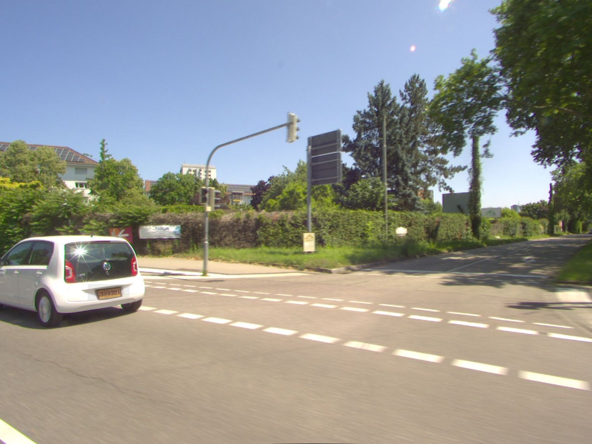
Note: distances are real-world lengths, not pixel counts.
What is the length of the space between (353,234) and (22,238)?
65.1 feet

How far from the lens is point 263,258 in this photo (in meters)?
16.8

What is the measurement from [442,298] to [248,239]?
13.9 m

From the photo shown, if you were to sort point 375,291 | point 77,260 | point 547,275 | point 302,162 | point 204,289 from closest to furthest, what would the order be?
point 77,260 < point 375,291 < point 204,289 < point 547,275 < point 302,162

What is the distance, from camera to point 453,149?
68.2ft

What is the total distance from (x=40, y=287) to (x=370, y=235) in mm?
20721

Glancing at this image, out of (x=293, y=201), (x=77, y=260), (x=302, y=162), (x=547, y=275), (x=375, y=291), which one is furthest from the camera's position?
(x=302, y=162)

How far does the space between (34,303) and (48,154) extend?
200 ft

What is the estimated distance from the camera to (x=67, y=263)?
5.93 m

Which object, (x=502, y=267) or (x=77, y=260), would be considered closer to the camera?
(x=77, y=260)

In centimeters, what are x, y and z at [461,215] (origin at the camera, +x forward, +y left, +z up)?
(3728, -1741, 69)

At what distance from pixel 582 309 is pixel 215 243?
55.3 feet

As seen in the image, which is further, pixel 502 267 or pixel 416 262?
pixel 416 262

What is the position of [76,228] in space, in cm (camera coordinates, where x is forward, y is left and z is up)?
(2094, 1226, -37)

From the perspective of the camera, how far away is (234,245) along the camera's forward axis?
20416 millimetres

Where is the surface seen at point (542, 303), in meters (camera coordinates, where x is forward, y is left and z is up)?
(7.75, -5.46, -1.72)

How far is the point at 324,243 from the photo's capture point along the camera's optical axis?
2210cm

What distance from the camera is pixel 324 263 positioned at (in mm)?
15047

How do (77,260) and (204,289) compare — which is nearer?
(77,260)

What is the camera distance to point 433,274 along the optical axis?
12.8 metres

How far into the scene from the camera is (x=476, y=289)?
31.3 ft

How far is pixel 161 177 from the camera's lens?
7347 cm

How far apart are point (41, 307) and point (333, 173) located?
1272 centimetres
